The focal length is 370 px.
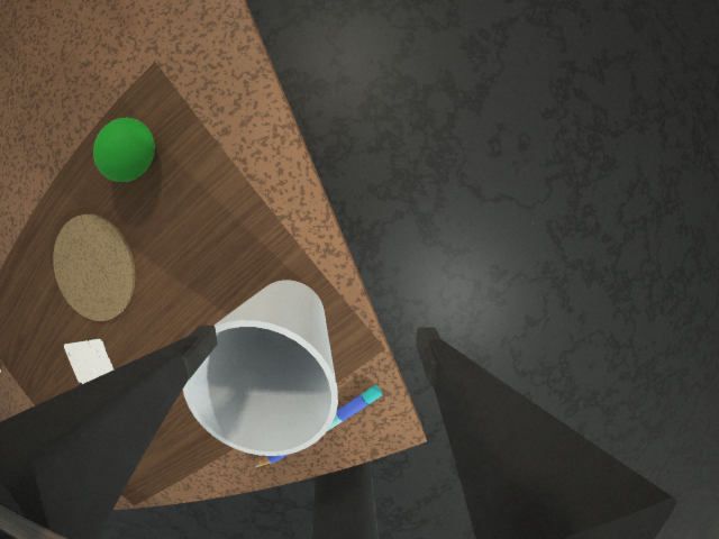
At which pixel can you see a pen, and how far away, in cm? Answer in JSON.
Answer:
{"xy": [340, 414], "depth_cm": 28.1}

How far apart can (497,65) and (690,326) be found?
1.21 m

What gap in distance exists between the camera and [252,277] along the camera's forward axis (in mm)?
263

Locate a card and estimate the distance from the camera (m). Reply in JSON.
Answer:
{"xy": [88, 359], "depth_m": 0.273}

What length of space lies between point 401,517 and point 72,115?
1.44m

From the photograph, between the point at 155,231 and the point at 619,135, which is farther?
the point at 619,135

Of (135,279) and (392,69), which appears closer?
(135,279)

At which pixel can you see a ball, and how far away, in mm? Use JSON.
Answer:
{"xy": [124, 149], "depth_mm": 197}

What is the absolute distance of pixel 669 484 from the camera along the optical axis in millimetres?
1267

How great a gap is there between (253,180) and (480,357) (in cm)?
91.6

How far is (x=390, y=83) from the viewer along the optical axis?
32.47 inches

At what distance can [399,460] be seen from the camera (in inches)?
42.41

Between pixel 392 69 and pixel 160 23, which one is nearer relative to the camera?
pixel 160 23

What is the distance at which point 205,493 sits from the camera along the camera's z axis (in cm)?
31.3

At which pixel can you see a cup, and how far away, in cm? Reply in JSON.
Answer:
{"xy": [269, 374], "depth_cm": 23.4}

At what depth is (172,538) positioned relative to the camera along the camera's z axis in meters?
1.17

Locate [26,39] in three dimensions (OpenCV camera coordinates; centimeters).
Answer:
(-31.3, -21.6, 20.1)

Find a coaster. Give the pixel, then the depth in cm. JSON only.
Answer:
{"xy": [93, 267], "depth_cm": 25.1}

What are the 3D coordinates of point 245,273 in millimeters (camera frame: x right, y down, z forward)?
(-83, 3, 262)

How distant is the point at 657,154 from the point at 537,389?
2.797ft

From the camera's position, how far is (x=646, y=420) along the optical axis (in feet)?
3.68

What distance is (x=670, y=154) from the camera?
88.0 centimetres
